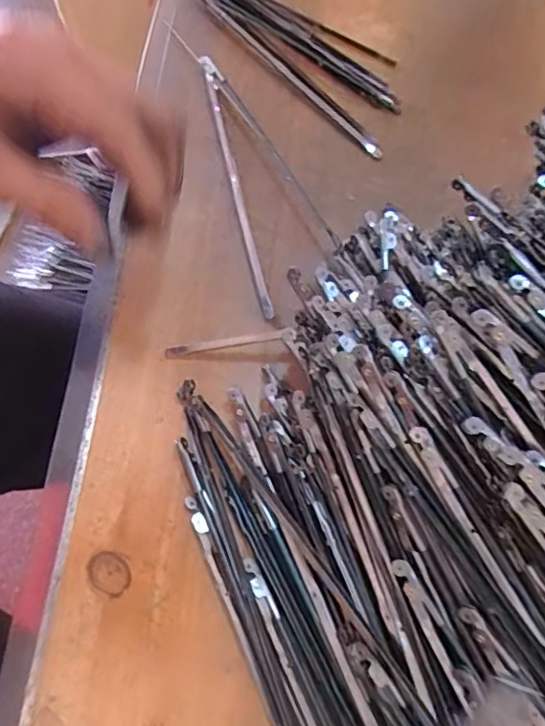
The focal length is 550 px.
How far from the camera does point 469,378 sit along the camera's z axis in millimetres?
219

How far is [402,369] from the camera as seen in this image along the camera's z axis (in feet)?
0.76

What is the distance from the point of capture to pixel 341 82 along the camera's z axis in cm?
37.1

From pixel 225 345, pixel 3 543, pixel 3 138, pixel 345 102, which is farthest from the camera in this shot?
pixel 3 543

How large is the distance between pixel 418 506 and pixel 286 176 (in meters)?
0.21

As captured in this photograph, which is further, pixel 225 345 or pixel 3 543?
pixel 3 543

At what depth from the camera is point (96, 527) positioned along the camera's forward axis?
0.829 ft

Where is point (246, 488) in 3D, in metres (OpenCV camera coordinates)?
(-0.012, 0.058, 0.252)

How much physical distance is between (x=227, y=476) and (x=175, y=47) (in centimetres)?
30.4

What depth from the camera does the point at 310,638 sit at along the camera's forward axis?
0.23 m

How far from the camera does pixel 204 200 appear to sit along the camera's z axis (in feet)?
1.09

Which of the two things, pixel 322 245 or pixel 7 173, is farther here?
pixel 322 245

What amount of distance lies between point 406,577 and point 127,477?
134 millimetres

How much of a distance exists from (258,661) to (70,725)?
80mm

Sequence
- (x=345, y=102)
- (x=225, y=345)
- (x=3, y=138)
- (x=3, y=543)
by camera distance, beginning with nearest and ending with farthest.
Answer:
1. (x=3, y=138)
2. (x=225, y=345)
3. (x=345, y=102)
4. (x=3, y=543)

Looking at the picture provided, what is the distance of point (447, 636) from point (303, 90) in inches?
13.07

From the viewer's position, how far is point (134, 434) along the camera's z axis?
0.892 feet

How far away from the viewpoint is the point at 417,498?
22.1 cm

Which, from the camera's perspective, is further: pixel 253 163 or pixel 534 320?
pixel 253 163

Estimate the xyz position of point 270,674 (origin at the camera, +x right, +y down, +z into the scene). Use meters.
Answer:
(-0.001, 0.130, 0.227)

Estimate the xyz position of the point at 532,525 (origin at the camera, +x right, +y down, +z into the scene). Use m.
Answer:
(0.093, 0.058, 0.196)

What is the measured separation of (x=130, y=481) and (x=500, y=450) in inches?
6.48

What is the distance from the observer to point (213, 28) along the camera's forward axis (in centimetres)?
39.5
